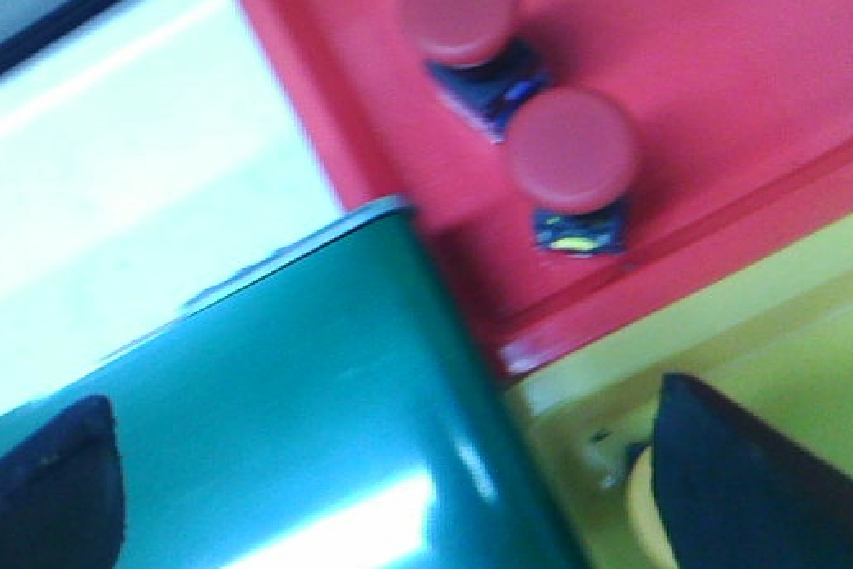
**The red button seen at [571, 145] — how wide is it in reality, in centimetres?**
3.5 centimetres

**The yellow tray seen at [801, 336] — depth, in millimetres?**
270 millimetres

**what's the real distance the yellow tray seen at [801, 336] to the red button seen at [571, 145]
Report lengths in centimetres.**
11.2 centimetres

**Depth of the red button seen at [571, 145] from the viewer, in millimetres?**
228 millimetres

